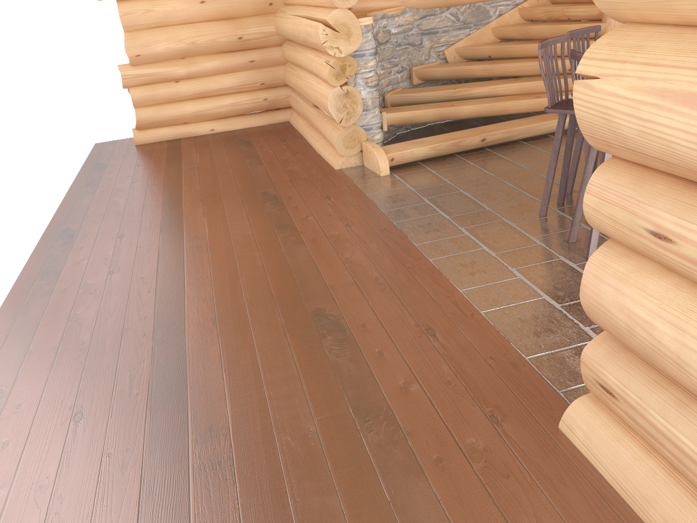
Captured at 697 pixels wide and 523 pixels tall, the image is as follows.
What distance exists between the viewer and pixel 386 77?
738cm

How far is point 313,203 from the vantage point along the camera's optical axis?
18.7 feet

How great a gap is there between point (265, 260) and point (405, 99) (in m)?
3.52

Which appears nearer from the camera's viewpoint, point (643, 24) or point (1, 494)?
point (643, 24)

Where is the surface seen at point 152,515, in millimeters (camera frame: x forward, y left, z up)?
(2446, 796, -1030)

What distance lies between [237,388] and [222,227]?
8.18ft

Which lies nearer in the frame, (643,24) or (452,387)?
(643,24)

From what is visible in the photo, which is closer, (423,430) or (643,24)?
(643,24)

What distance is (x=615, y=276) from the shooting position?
2192 mm

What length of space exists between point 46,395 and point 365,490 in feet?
6.34

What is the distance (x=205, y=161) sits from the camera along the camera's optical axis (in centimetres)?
762

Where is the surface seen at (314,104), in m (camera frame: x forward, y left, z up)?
(7.29, 0.41, 1.90)

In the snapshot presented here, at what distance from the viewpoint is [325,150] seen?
7.10 meters

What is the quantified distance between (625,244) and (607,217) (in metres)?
0.11

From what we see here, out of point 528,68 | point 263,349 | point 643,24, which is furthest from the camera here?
point 528,68

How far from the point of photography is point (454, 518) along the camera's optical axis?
2.27 metres

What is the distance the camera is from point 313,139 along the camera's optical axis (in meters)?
7.64

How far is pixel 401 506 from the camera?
7.70 feet

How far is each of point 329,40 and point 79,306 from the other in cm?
354

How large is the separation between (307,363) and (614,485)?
5.33 feet

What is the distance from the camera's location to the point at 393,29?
735 cm

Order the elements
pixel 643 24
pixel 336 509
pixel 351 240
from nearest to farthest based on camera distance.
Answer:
pixel 643 24
pixel 336 509
pixel 351 240

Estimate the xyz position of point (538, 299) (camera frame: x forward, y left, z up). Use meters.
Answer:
(3.65, -1.15, -0.23)
